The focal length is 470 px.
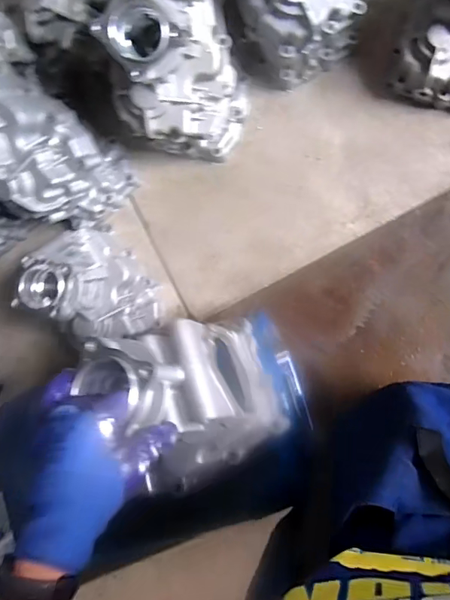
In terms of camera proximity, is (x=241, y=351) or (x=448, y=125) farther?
(x=448, y=125)

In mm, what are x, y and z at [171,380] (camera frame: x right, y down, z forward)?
(-50, 78, 470)

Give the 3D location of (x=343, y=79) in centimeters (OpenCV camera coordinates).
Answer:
(22.1, -41.1, 82.6)

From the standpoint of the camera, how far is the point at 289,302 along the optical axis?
33.80 inches

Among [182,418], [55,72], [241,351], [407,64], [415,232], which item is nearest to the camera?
[182,418]

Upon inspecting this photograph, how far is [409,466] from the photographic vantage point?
1.452 ft

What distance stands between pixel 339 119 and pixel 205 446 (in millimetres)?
620

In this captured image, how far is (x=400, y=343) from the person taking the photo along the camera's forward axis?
82.0 cm

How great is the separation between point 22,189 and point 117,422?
49.6 cm

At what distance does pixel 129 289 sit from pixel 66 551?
1.815ft

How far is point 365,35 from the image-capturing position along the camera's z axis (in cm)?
75.5

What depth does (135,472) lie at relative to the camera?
0.415 metres

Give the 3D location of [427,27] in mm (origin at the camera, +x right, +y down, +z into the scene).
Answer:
(327, -441, 701)

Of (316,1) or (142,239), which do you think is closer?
(316,1)

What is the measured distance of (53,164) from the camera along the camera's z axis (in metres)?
0.768

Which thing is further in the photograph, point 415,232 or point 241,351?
point 415,232

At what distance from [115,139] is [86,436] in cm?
65.3

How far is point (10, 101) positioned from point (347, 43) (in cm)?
56.1

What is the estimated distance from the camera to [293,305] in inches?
33.78

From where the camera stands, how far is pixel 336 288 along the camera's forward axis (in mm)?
847

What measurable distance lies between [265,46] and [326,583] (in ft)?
2.523

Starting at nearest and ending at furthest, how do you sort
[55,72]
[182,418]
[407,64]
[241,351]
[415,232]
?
1. [182,418]
2. [241,351]
3. [407,64]
4. [415,232]
5. [55,72]

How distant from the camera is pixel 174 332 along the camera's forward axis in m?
0.501
